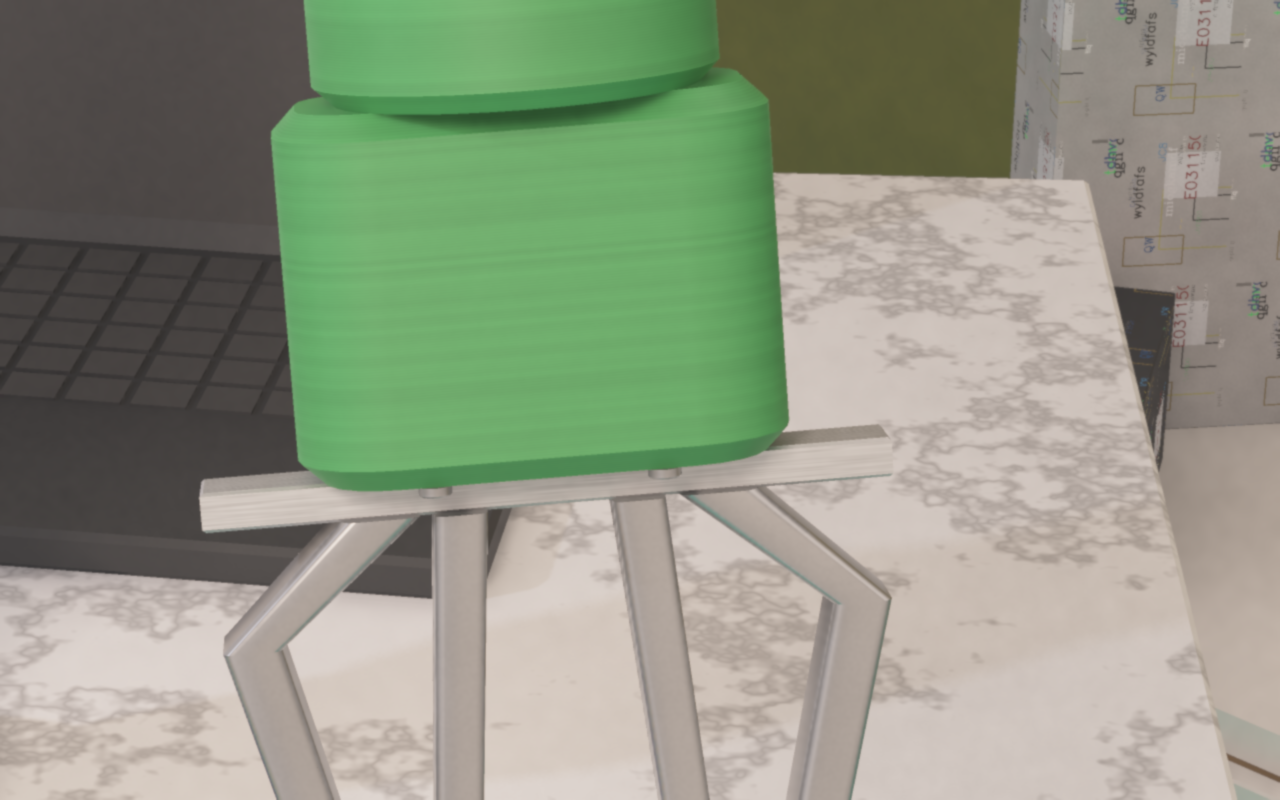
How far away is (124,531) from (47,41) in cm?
23.5

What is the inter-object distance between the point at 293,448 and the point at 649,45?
619mm

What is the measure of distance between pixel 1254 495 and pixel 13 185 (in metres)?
0.627

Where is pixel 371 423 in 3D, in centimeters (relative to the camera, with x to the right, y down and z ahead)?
(-3.9, 0.3, 65.9)

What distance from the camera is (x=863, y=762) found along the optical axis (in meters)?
1.122

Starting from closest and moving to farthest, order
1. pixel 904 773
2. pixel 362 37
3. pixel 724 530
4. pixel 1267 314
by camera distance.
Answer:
1. pixel 362 37
2. pixel 904 773
3. pixel 724 530
4. pixel 1267 314

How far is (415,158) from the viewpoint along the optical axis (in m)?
0.652

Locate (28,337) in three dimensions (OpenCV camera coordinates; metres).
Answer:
(-0.179, -0.018, 1.322)

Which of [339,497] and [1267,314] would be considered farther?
[1267,314]

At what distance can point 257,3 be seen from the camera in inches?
54.15

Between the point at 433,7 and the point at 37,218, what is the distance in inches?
30.18

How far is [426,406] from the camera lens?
0.658m

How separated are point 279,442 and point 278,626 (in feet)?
1.925

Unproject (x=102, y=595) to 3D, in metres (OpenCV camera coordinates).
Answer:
(-0.143, 0.052, 1.196)

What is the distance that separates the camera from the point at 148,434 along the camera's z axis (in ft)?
4.139

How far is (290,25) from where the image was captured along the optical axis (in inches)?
54.14

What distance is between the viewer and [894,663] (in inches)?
46.13

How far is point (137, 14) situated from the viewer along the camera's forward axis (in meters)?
1.380

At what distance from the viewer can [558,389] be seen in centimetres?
65.9

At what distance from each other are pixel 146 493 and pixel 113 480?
0.013 metres

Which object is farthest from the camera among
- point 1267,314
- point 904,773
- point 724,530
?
point 1267,314

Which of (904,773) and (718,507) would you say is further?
(904,773)
